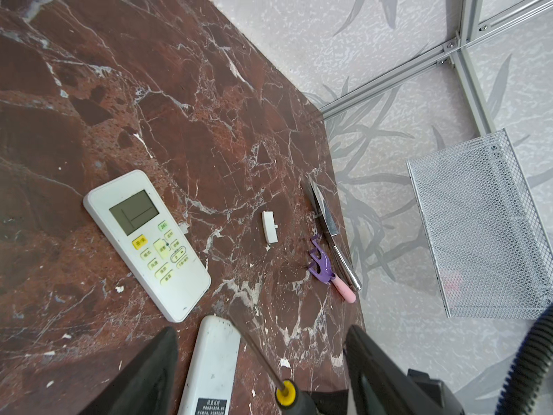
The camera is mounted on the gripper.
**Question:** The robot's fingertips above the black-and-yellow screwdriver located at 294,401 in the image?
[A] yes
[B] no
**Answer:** A

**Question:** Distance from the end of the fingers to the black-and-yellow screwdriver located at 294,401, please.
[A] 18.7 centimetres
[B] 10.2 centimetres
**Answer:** B

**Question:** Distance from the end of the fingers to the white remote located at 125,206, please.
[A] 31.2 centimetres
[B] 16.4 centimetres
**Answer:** B

